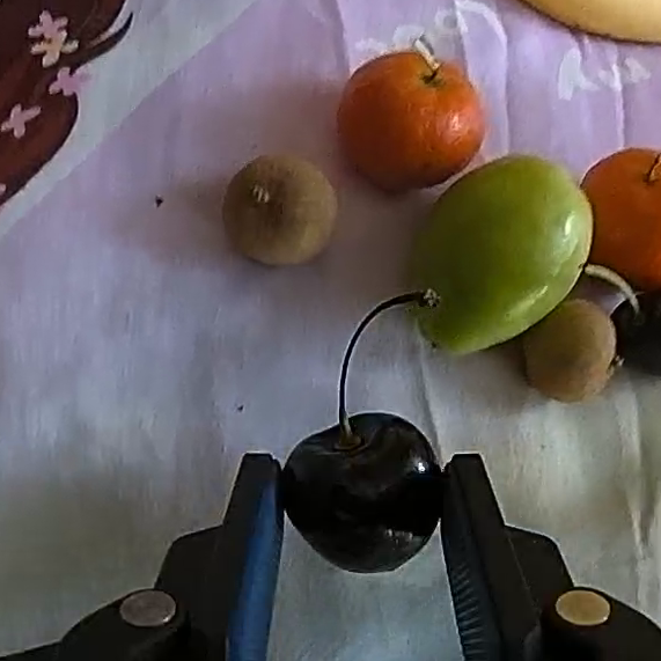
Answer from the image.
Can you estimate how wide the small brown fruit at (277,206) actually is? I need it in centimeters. 2.7cm.
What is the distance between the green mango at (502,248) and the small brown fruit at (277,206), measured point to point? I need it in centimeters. 5.1cm.
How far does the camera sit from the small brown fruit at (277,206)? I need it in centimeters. 15.9cm.
